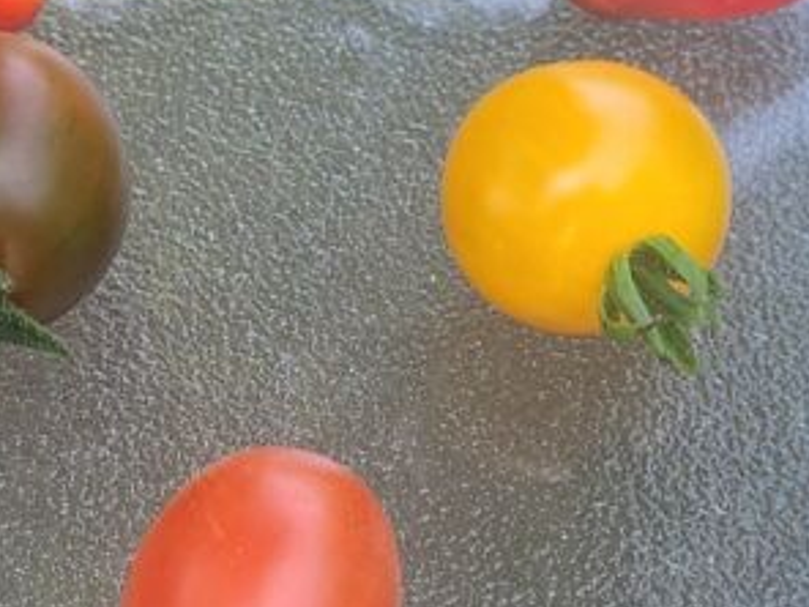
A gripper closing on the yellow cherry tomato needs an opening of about 3 cm.
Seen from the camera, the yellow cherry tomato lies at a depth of 27 cm.
